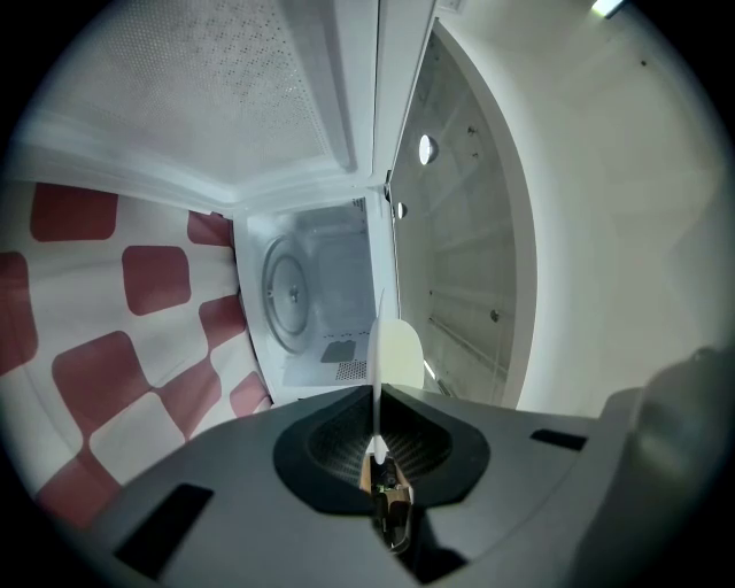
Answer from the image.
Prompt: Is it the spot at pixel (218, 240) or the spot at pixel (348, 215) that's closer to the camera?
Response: spot at pixel (218, 240)

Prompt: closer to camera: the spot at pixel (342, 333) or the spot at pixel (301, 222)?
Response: spot at pixel (301, 222)

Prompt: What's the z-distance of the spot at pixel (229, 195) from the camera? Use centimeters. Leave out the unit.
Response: 15.8

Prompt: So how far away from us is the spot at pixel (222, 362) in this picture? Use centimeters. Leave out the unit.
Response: 19.8

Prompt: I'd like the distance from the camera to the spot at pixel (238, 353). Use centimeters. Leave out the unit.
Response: 23.4

